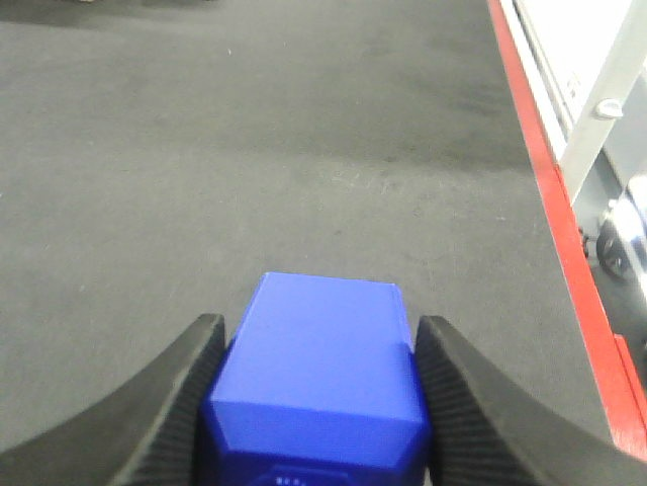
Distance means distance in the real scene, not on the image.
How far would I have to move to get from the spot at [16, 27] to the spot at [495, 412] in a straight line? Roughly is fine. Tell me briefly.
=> Straight line: 1025 millimeters.
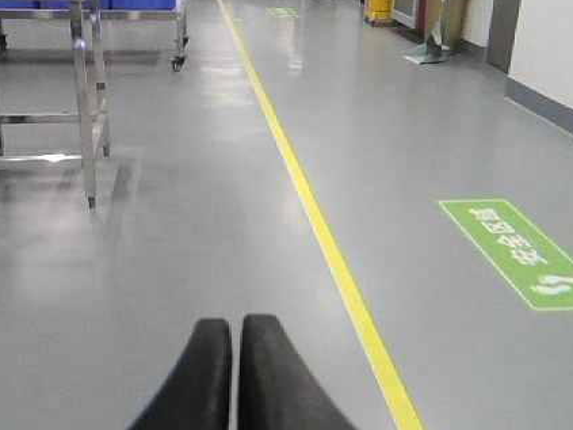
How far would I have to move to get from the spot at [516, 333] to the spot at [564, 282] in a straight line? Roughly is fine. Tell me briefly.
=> Straight line: 351 millimeters.
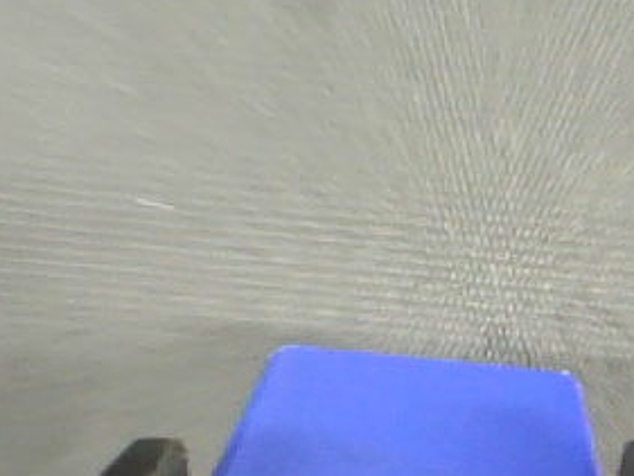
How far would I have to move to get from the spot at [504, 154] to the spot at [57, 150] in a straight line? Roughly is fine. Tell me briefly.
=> Straight line: 92 millimeters.
